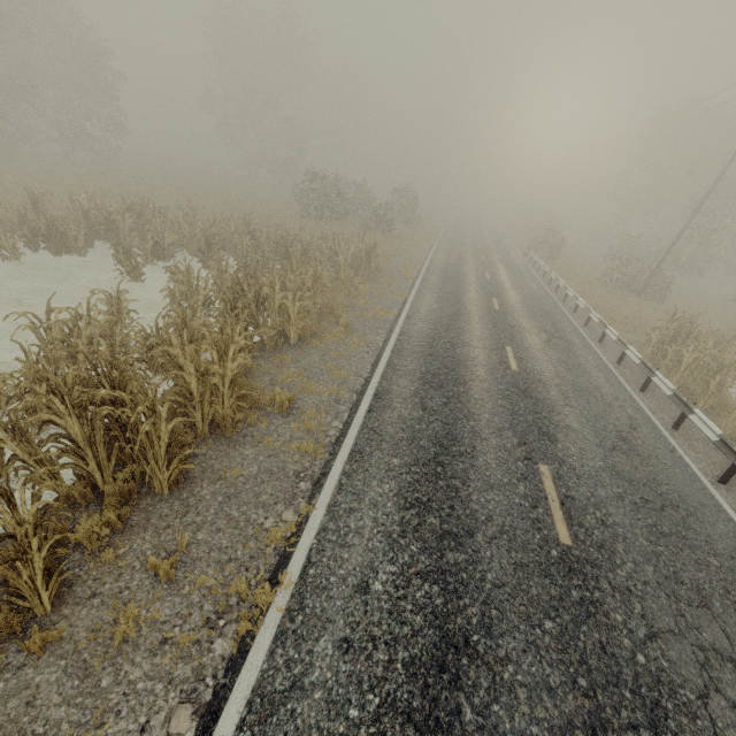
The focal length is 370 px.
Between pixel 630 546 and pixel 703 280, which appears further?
pixel 703 280

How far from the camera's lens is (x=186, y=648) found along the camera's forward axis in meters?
3.79

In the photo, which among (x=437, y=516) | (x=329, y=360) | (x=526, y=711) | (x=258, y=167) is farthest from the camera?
(x=258, y=167)

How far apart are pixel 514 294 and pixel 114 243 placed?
17.3 metres

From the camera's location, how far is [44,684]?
3.37m

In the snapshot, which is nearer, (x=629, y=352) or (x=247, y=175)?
(x=629, y=352)

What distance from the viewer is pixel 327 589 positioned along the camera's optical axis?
437 cm

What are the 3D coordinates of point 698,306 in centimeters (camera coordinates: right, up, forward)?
(2285, 425, 2544)

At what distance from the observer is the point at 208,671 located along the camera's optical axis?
364 centimetres

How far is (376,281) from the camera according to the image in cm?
1694

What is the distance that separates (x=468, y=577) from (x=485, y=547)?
1.93 feet

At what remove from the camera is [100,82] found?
29547mm

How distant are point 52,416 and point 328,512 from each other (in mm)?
3715

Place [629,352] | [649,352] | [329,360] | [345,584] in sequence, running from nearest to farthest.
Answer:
1. [345,584]
2. [329,360]
3. [629,352]
4. [649,352]

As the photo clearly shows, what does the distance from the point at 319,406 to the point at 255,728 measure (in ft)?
17.0

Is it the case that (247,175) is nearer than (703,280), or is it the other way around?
(703,280)

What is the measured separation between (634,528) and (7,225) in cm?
2100

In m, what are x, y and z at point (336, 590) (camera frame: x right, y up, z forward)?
(-0.38, -2.64, 4.37)

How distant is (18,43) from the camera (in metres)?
23.8

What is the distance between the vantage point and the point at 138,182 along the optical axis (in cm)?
2881

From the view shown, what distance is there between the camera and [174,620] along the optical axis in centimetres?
399
